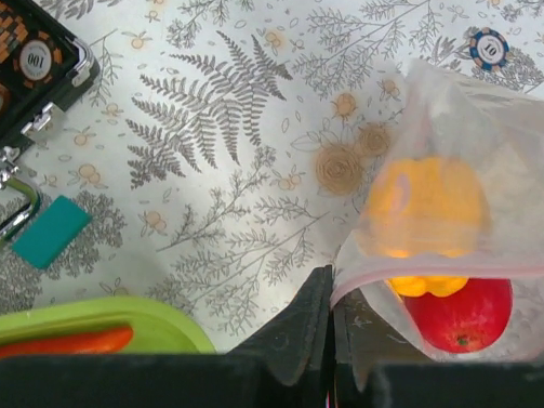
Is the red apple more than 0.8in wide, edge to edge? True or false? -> True
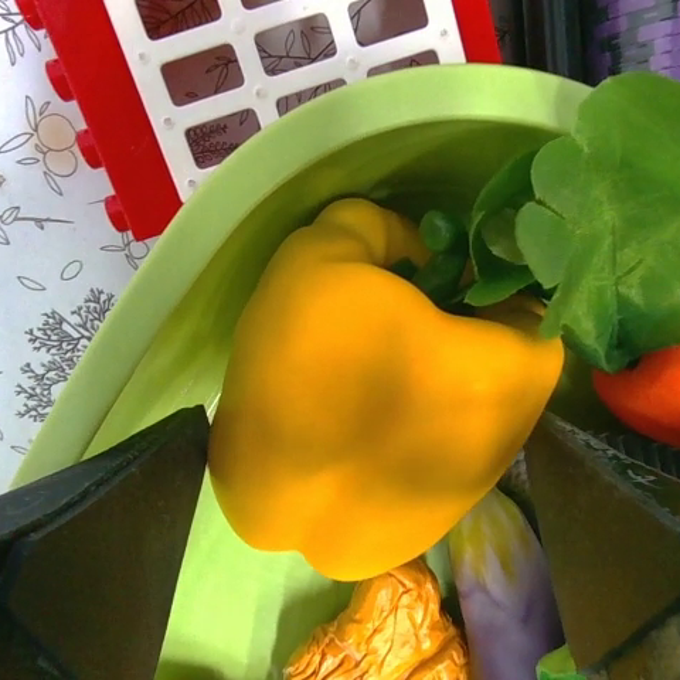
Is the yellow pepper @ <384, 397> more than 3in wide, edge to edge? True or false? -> False
